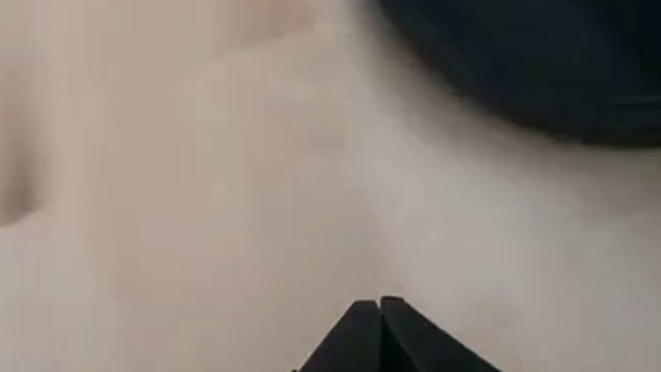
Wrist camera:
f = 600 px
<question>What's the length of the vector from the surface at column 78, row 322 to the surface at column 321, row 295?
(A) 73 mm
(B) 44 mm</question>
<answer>A</answer>
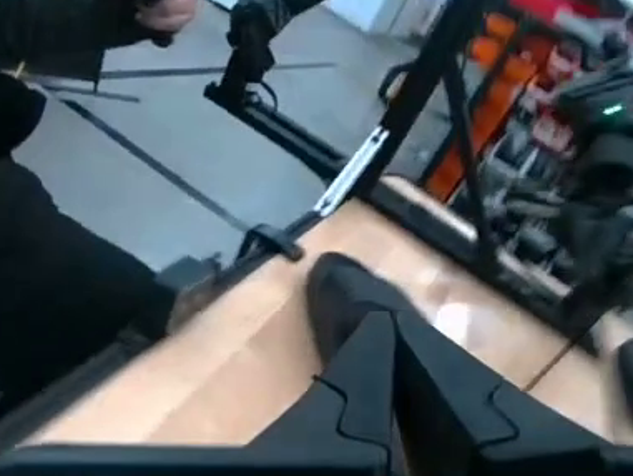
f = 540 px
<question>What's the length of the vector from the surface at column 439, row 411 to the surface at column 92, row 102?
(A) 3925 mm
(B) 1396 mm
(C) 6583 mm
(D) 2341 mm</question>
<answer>D</answer>
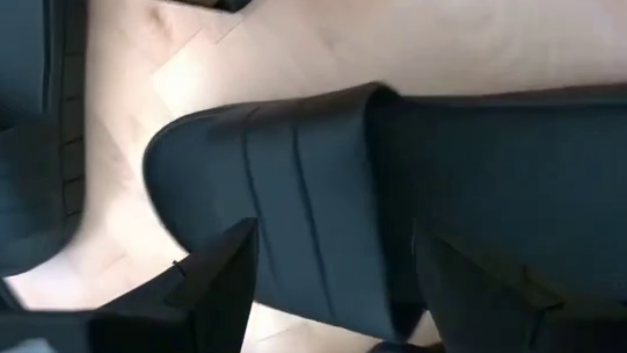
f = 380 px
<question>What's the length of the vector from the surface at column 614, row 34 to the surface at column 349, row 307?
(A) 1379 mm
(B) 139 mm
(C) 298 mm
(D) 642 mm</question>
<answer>B</answer>
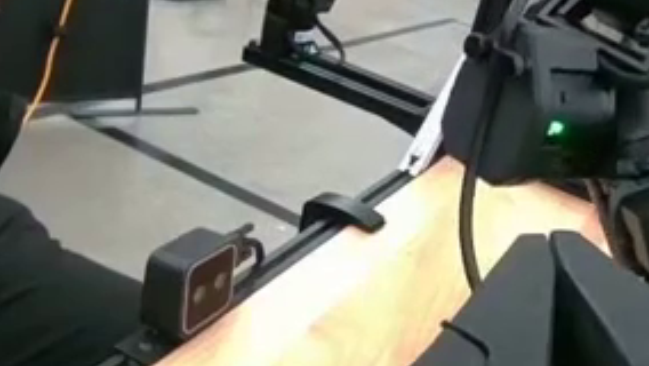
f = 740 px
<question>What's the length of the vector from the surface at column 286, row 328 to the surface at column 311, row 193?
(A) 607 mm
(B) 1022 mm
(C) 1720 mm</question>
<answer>C</answer>
